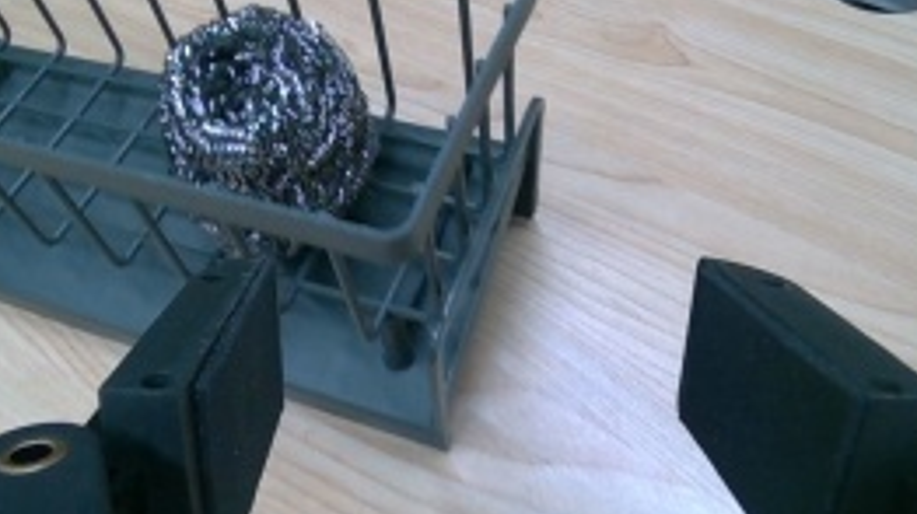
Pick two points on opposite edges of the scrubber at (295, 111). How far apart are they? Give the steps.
Real size ≈ 6.1 cm
Opposite edges: (166, 79), (377, 132)
Size in pixels = √((377 − 166)² + (132 − 79)²) = 218 px
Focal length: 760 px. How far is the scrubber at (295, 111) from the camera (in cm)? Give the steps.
Distance = focal length × real size ÷ size in pixels = 760 × 6.1 ÷ 218 = 21.3 cm
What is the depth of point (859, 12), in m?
0.312
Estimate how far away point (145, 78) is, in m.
0.282
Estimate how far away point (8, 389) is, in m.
0.259
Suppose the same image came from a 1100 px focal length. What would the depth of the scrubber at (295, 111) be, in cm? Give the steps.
Distance = focal length × real size ÷ size in pixels = 1100 × 6.1 ÷ 218 = 30.8 cm
